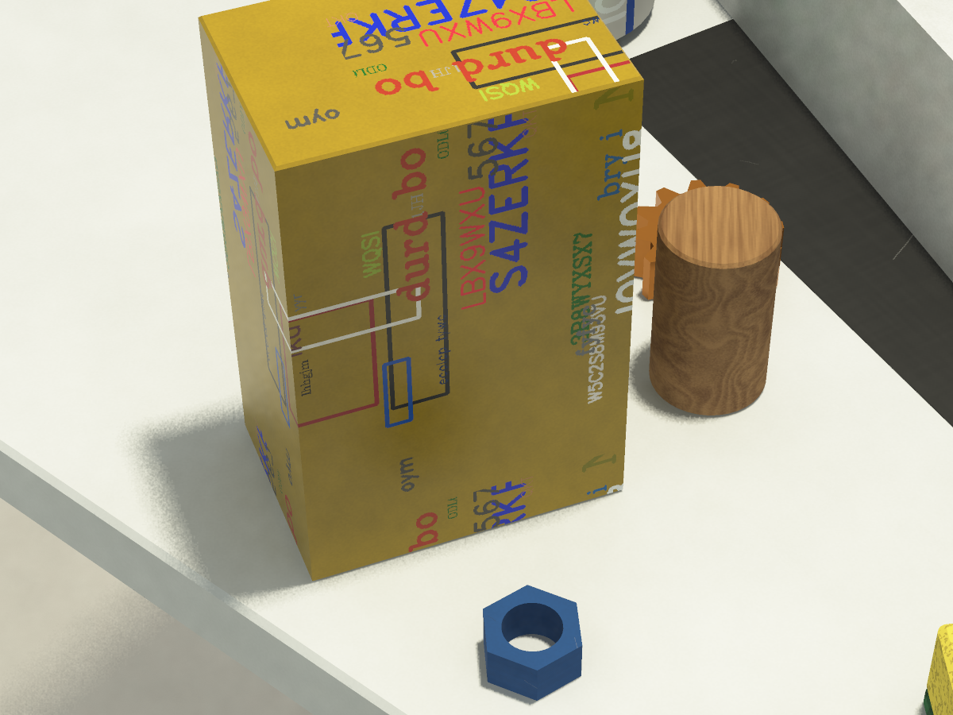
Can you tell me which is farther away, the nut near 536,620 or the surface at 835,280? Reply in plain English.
Of the nut near 536,620 and the surface at 835,280, the more remote from the camera is the surface at 835,280.

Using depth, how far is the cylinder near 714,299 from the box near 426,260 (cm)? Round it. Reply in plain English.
The 3D distance between the cylinder near 714,299 and the box near 426,260 comes to 11 cm.

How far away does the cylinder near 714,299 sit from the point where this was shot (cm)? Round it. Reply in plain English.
The range from the camera to the cylinder near 714,299 is 67 cm.

